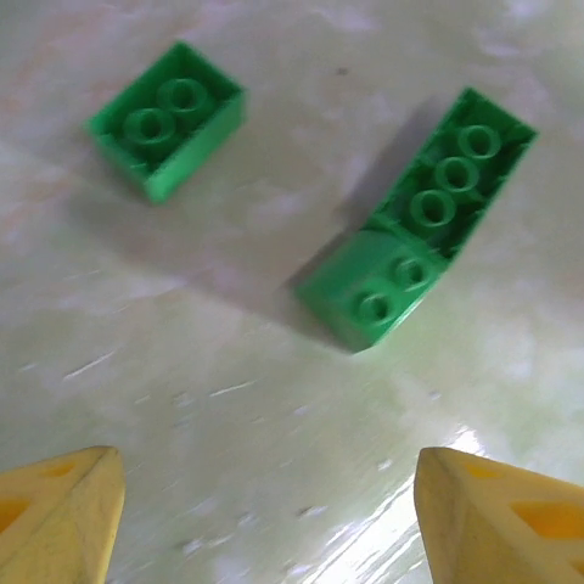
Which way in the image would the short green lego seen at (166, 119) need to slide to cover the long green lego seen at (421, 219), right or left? Right.
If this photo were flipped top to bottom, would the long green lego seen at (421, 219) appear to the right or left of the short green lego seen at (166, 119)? Right.
